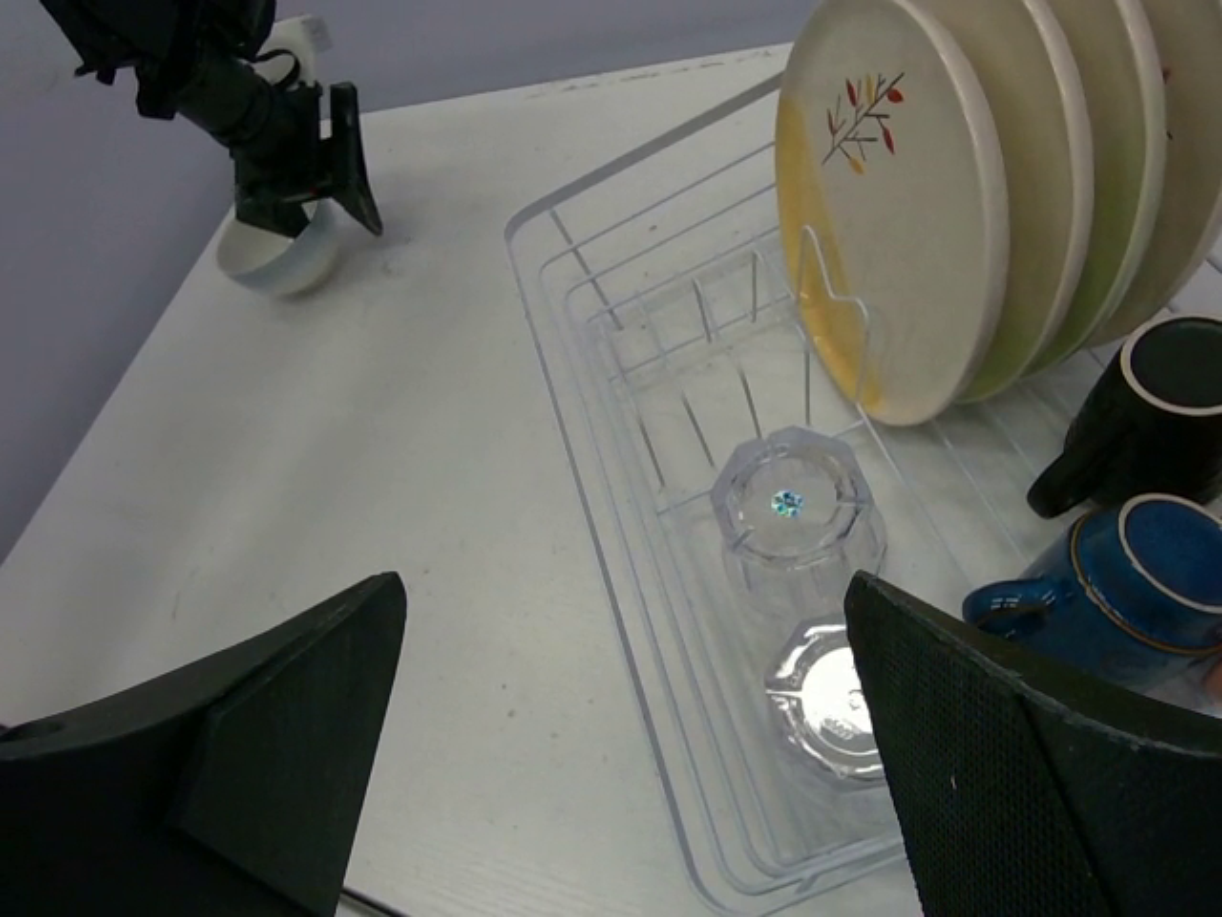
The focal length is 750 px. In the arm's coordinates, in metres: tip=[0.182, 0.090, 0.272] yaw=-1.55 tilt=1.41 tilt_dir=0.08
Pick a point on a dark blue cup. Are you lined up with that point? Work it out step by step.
Dark blue cup: pixel (1121, 600)
Going straight down, the gripper lands at: (783, 717)
Offset right in the picture ≈ 0.125 m
Offset up in the picture ≈ 0.034 m
Picture right, in the arm's axes = (cos(yaw), sin(yaw)) = (cos(-1.55), sin(-1.55)) = (0.021, -1.000)
Picture up, in the arm's axes = (-sin(yaw), cos(yaw)) = (1.000, 0.021)
Move = offset right × picture right + offset up × picture up = 0.125 × (0.021, -1.000) + 0.034 × (1.000, 0.021) = (0.037, -0.124) m
Target = tip + move = (0.182, 0.090) + (0.037, -0.124) = (0.219, -0.034) m
Distance to move = √(0.037² + (-0.124)²) = 0.129 m
Lined up (within 0.02 m)? 0.129 ≥ 0.02, so no
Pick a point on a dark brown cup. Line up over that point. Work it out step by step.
Dark brown cup: pixel (1142, 434)
Going straight down, the gripper lands at: (783, 717)
Offset right in the picture ≈ 0.153 m
Offset up in the picture ≈ 0.105 m
Picture right, in the arm's axes = (cos(yaw), sin(yaw)) = (cos(-1.55), sin(-1.55)) = (0.021, -1.000)
Picture up, in the arm's axes = (-sin(yaw), cos(yaw)) = (1.000, 0.021)
Move = offset right × picture right + offset up × picture up = 0.153 × (0.021, -1.000) + 0.105 × (1.000, 0.021) = (0.108, -0.151) m
Target = tip + move = (0.182, 0.090) + (0.108, -0.151) = (0.290, -0.061) m
Distance to move = √(0.108² + (-0.151)²) = 0.186 m
Lined up to begin with (within 0.02 m)? 0.186 ≥ 0.02, so no
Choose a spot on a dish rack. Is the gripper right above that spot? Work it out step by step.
Dish rack: pixel (676, 358)
Going straight down, the gripper lands at: (783, 717)
Offset right in the picture ≈ -0.068 m
Offset up in the picture ≈ 0.266 m
Picture right, in the arm's axes = (cos(yaw), sin(yaw)) = (cos(-1.55), sin(-1.55)) = (0.021, -1.000)
Picture up, in the arm's axes = (-sin(yaw), cos(yaw)) = (1.000, 0.021)
Move = offset right × picture right + offset up × picture up = -0.068 × (0.021, -1.000) + 0.266 × (1.000, 0.021) = (0.265, 0.074) m
Target = tip + move = (0.182, 0.090) + (0.265, 0.074) = (0.447, 0.164) m
Distance to move = √(0.265² + 0.074²) = 0.275 m
Lined up (within 0.02 m)? 0.275 ≥ 0.02, so no
